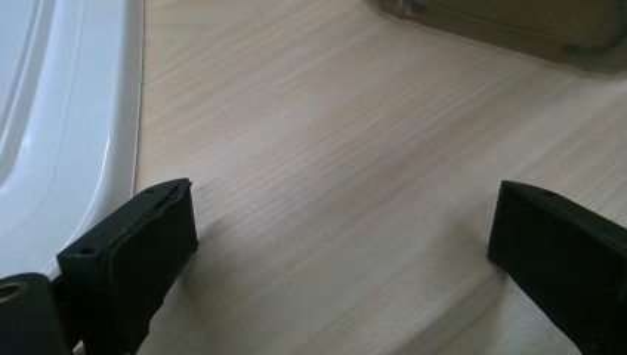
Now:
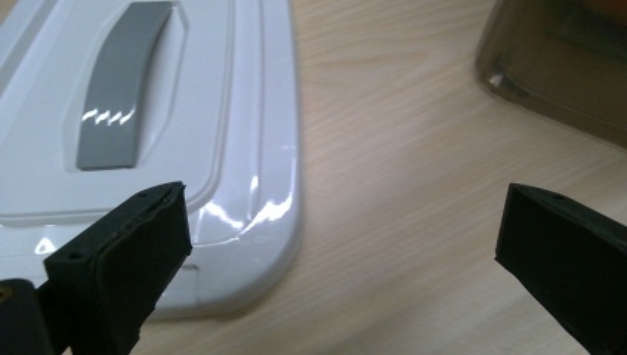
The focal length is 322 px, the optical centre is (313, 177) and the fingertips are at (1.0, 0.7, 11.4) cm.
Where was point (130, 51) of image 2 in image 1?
out of view
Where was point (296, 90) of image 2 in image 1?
[130, 37]
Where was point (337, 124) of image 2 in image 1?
[189, 74]
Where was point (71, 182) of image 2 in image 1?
out of view
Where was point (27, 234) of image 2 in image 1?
out of view
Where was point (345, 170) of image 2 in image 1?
[195, 129]
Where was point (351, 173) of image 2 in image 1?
[202, 131]
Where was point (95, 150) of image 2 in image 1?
out of view
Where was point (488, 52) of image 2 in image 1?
out of view
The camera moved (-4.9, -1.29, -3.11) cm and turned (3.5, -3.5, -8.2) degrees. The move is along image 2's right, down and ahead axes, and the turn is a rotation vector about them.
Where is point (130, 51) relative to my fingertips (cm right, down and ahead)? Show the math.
Same point in image 1: out of view, so can't triangulate
Depth by eye ≈ 16.7 cm
Right of the camera = (x − centre x) × depth ÷ focal length = (130 − 313) × 16.7 ÷ 322 = -9.5 cm
Down from the camera = (y − centre y) × depth ÷ focal length = (51 − 177) × 16.7 ÷ 322 = -6.5 cm
From the fingertips = (right, down, depth) − fingertips = (-9.5, -6.5, 16.7) − (1.0, 0.7, 11.4) = (-10.5, -7.2, 5.3) cm
If I closed now, would that point be between the fingertips? no
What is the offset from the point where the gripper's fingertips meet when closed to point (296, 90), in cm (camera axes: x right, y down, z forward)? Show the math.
Same point in image 1: (130, 37)
Lens distortion: small
With the camera's turn undone = (130, 37) rotated by (-3.5, 3.5, 8.2) degrees = (178, 42)
Parallax in x = 178 − 296 = -118 px
Pixels from centre = 178 − 313 = -135 px
Depth = (focal length × move right − pixels from centre × move ahead) ÷ parallax = (322 × (-4.9) − (-135) × (-3.11)) ÷ (-118) = (-1577.8 − 419.85) ÷ (-118) = -1997.65 ÷ (-118) = 16.9 cm
Right of the camera = (x − centre x) × depth ÷ focal length = (296 − 313) × 16.9 ÷ 322 = -0.9 cm
Down from the camera = (y − centre y) × depth ÷ focal length = (90 − 177) × 16.9 ÷ 322 = -4.6 cm
From the fingertips = (right, down, depth) − fingertips = (-0.9, -4.6, 16.9) − (1.0, 0.7, 11.4) = (-1.9, -5.3, 5.5) cm
If I closed now, would that point be between the fingertips? no
